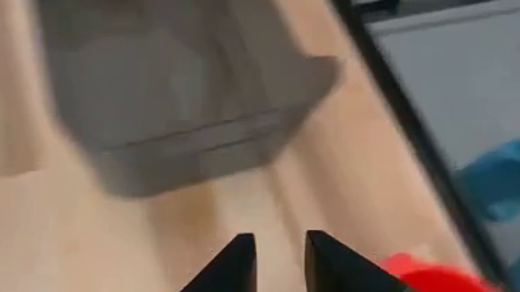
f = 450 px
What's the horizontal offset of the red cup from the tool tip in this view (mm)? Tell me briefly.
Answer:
Looks like 90 mm to the right.
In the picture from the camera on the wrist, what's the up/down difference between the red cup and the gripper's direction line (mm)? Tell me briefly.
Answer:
67 mm down.
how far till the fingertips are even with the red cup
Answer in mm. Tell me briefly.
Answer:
Approximately 86 mm.
